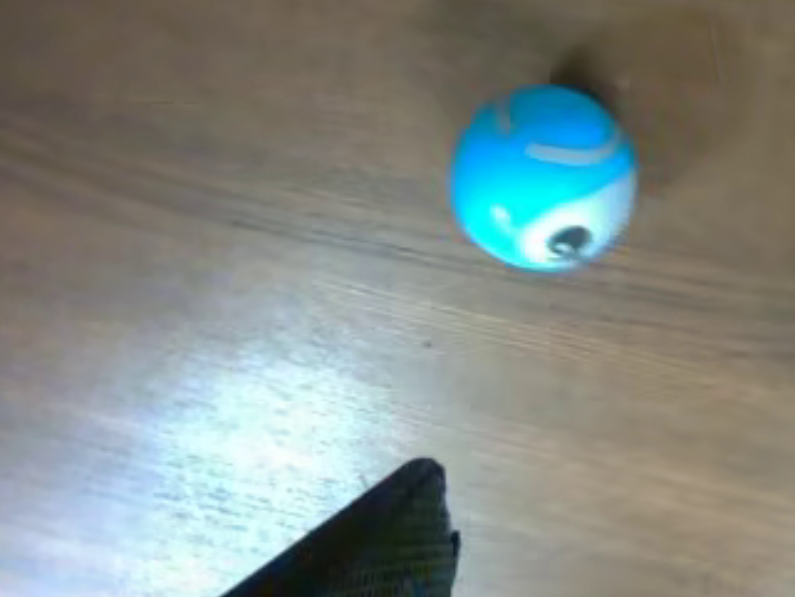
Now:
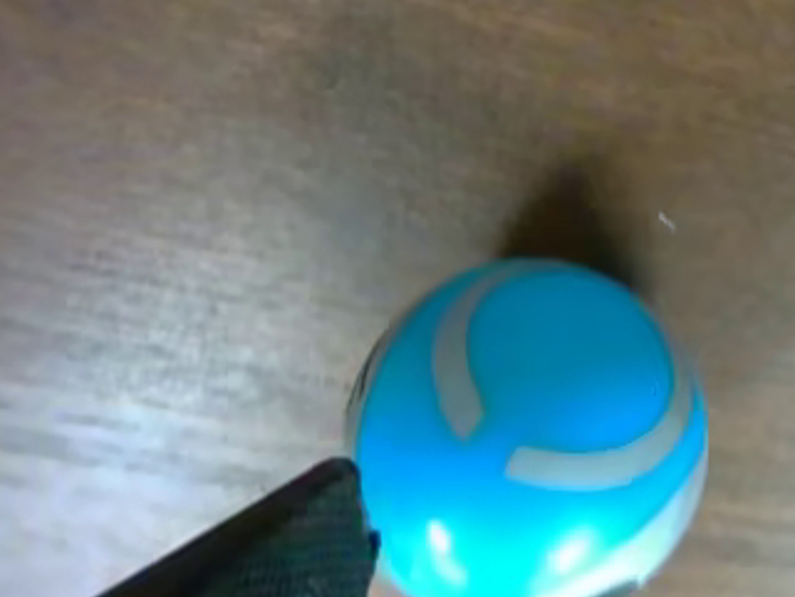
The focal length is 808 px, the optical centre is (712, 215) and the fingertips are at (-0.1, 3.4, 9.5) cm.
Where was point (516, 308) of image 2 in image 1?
[535, 91]
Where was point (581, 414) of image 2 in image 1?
[562, 132]
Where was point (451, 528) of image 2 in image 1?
[497, 186]
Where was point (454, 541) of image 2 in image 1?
[498, 193]
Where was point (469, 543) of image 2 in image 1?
[505, 193]
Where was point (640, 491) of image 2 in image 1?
[592, 172]
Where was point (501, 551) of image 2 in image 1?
[519, 195]
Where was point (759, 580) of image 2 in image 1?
[690, 321]
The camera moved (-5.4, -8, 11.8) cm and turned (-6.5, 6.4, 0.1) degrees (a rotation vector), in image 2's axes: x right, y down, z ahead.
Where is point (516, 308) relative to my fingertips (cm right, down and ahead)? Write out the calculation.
Same point in image 1: (535, 91)
Lens distortion: small
With the camera's turn undone = (535, 91) rotated by (6.5, -6.4, -0.1) degrees = (431, -10)
Shift in y = -10 - 308 = -318 px
Pixels from centre = -10 - 215 = -225 px
Depth = (focal length * move down - pixels from centre * move ahead) / shift = (808 * (-8) - (-225) * 11.8) / (-318) = (-6464 - (-2655)) / (-318) = -3809 / (-318) = 12.0 cm
Right of the camera = (x - centre x) * depth / focal length = (516 - 712) * 12.0 / 808 = -2.9 cm
Down from the camera = (y - centre y) * depth / focal length = (308 - 215) * 12.0 / 808 = 1.4 cm
From the fingertips = (right, down, depth) - fingertips = (-2.9, 1.4, 12.0) - (-0.1, 3.4, 9.5) = (-2.8, -2.0, 2.5) cm
If I closed now, would that point be between the fingertips? no
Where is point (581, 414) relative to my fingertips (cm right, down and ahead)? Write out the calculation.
Same point in image 1: (562, 132)
Lens distortion: small
With the camera's turn undone = (562, 132) rotated by (6.5, -6.4, -0.1) degrees = (462, 34)
Shift in y = 34 - 414 = -380 px
Pixels from centre = 34 - 215 = -181 px
Depth = (focal length * move down - pixels from centre * move ahead) / shift = (808 * (-8) - (-181) * 11.8) / (-380) = (-6464 - (-2135.8)) / (-380) = -4328.2 / (-380) = 11.4 cm
Right of the camera = (x - centre x) * depth / focal length = (581 - 712) * 11.4 / 808 = -1.8 cm
Down from the camera = (y - centre y) * depth / focal length = (414 - 215) * 11.4 / 808 = 2.8 cm
From the fingertips = (right, down, depth) - fingertips = (-1.8, 2.8, 11.4) - (-0.1, 3.4, 9.5) = (-1.7, -0.6, 1.9) cm
If I closed now, would that point be between the fingertips? no
